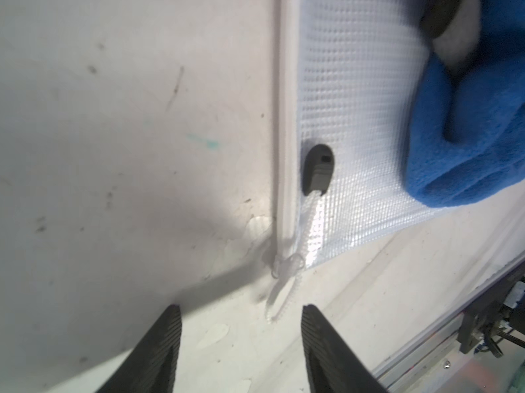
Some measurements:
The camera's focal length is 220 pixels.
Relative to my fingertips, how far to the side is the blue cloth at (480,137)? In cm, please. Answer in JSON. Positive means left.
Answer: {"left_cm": -9.7}
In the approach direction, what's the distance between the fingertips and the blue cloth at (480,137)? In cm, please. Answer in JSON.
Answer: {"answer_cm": 2.9}
